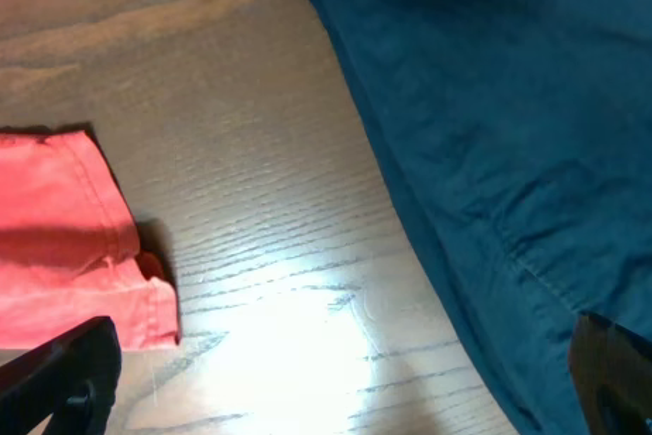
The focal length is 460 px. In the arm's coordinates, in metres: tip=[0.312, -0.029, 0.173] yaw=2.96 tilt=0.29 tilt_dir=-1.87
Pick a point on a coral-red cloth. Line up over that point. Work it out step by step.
Coral-red cloth: pixel (16, 245)
Where the gripper would land: (331, 198)
Error right in the picture ≈ -0.193 m
Error up in the picture ≈ -0.029 m
Picture right, in the arm's axes = (cos(yaw), sin(yaw)) = (cos(2.96), sin(2.96)) = (-0.984, 0.181)
Picture up, in the arm's axes = (-sin(yaw), cos(yaw)) = (-0.181, -0.984)
Move = error right × picture right + error up × picture up = -0.193 × (-0.984, 0.181) + (-0.029) × (-0.181, -0.984) = (0.195, -0.006) m
Goal = tip + move = (0.312, -0.029) + (0.195, -0.006) = (0.507, -0.035) m
Length of the move = √(0.195² + (-0.006)²) = 0.195 m
Lined up already (within 0.02 m)? 0.195 ≥ 0.02, so no
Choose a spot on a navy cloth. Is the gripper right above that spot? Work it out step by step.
Navy cloth: pixel (568, 60)
Where the gripper would land: (331, 198)
Error right in the picture ≈ 0.128 m
Error up in the picture ≈ 0.080 m
Picture right, in the arm's axes = (cos(yaw), sin(yaw)) = (cos(2.96), sin(2.96)) = (-0.984, 0.181)
Picture up, in the arm's axes = (-sin(yaw), cos(yaw)) = (-0.181, -0.984)
Move = error right × picture right + error up × picture up = 0.128 × (-0.984, 0.181) + 0.080 × (-0.181, -0.984) = (-0.140, -0.056) m
Goal = tip + move = (0.312, -0.029) + (-0.140, -0.056) = (0.172, -0.085) m
Length of the move = √((-0.140)² + (-0.056)²) = 0.151 m
Lined up (within 0.02 m)? 0.151 ≥ 0.02, so no
